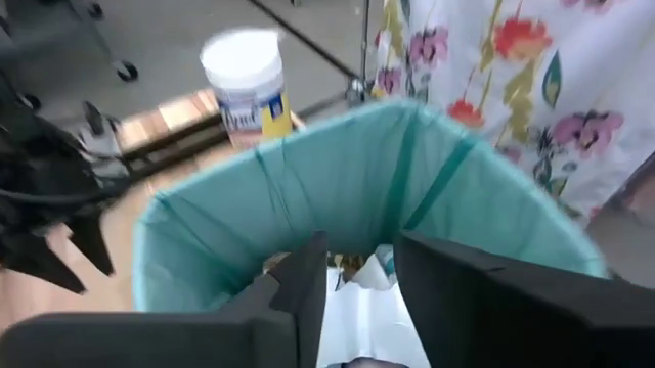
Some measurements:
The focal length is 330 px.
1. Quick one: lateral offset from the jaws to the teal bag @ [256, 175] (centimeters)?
Left: 6.2 centimeters.
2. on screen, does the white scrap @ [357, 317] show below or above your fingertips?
Below.
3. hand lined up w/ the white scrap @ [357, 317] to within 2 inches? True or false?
False.
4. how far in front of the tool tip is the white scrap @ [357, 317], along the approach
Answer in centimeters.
About 9.8 centimeters.
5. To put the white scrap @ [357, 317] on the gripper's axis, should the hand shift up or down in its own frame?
Down.
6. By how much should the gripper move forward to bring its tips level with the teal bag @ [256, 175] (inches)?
About 5.0 inches.
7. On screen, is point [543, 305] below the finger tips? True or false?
True.
